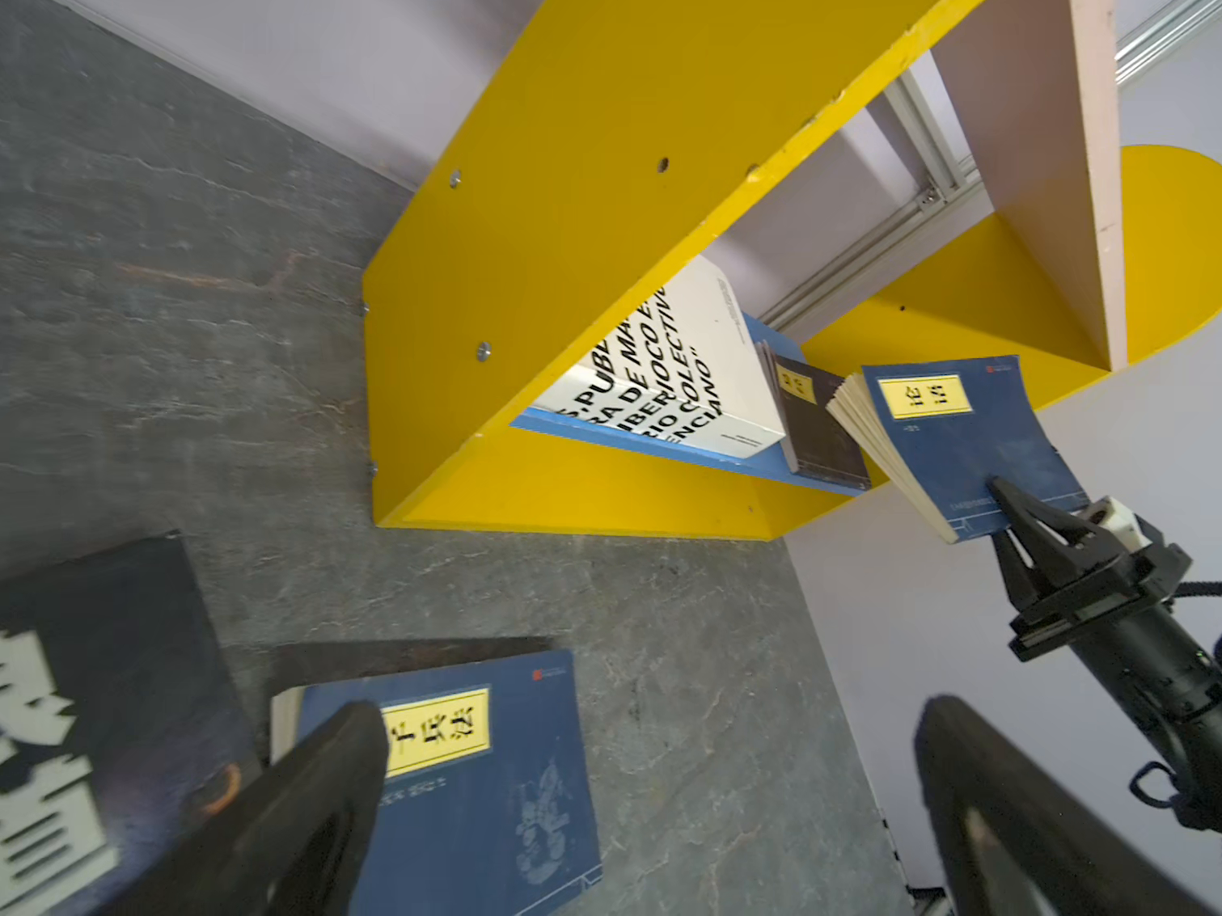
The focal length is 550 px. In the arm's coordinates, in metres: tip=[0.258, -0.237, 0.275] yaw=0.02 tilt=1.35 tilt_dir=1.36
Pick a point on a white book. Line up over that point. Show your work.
White book: pixel (670, 378)
Going straight down, the gripper lands at: (185, 902)
Gap right in the picture ≈ 0.096 m
Gap up in the picture ≈ 0.222 m
Picture right, in the arm's axes = (cos(yaw), sin(yaw)) = (cos(0.02), sin(0.02)) = (1.000, 0.020)
Picture up, in the arm's axes = (-sin(yaw), cos(yaw)) = (-0.020, 1.000)
Move = gap right × picture right + gap up × picture up = 0.096 × (1.000, 0.020) + 0.222 × (-0.020, 1.000) = (0.092, 0.224) m
Target = tip + move = (0.258, -0.237) + (0.092, 0.224) = (0.350, -0.013) m
Distance to move = √(0.092² + 0.224²) = 0.242 m
Lined up before the move (within 0.02 m)? 0.242 ≥ 0.02, so no
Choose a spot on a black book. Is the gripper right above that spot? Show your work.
Black book: pixel (57, 732)
Going straight down, the gripper lands at: (185, 902)
Gap right in the picture ≈ -0.069 m
Gap up in the picture ≈ 0.041 m
Picture right, in the arm's axes = (cos(yaw), sin(yaw)) = (cos(0.02), sin(0.02)) = (1.000, 0.020)
Picture up, in the arm's axes = (-sin(yaw), cos(yaw)) = (-0.020, 1.000)
Move = gap right × picture right + gap up × picture up = -0.069 × (1.000, 0.020) + 0.041 × (-0.020, 1.000) = (-0.070, 0.040) m
Target = tip + move = (0.258, -0.237) + (-0.070, 0.040) = (0.188, -0.197) m
Distance to move = √((-0.070)² + 0.040²) = 0.081 m
Lined up (within 0.02 m)? 0.081 ≥ 0.02, so no
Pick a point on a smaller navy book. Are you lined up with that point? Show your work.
Smaller navy book: pixel (946, 425)
Going straight down, the gripper lands at: (185, 902)
Gap right in the picture ≈ 0.297 m
Gap up in the picture ≈ 0.255 m
Picture right, in the arm's axes = (cos(yaw), sin(yaw)) = (cos(0.02), sin(0.02)) = (1.000, 0.020)
Picture up, in the arm's axes = (-sin(yaw), cos(yaw)) = (-0.020, 1.000)
Move = gap right × picture right + gap up × picture up = 0.297 × (1.000, 0.020) + 0.255 × (-0.020, 1.000) = (0.292, 0.261) m
Target = tip + move = (0.258, -0.237) + (0.292, 0.261) = (0.550, 0.024) m
Distance to move = √(0.292² + 0.261²) = 0.392 m
Lined up (within 0.02 m)? 0.392 ≥ 0.02, so no
